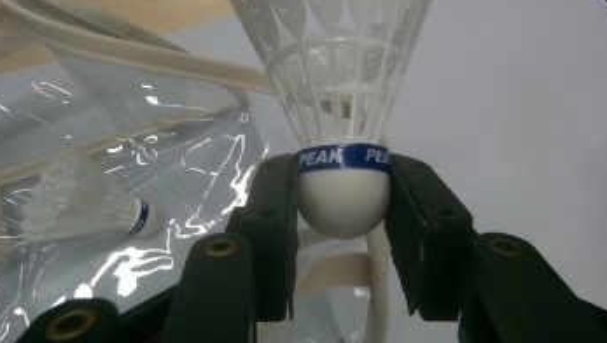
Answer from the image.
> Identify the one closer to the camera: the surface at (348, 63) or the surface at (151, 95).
The surface at (348, 63), I think.
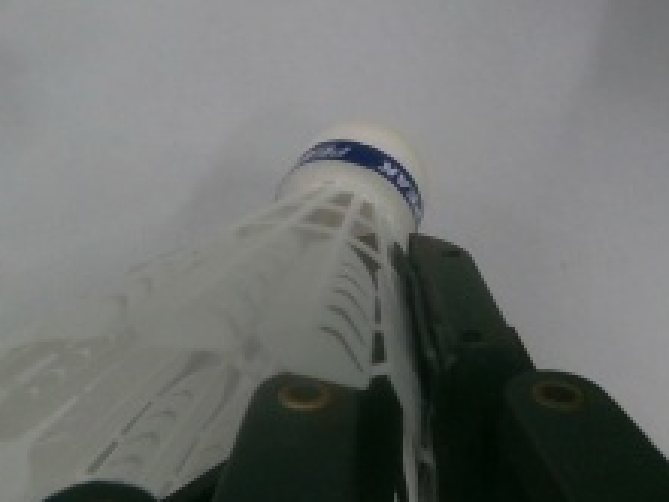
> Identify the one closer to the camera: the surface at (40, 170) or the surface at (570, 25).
The surface at (40, 170), I think.
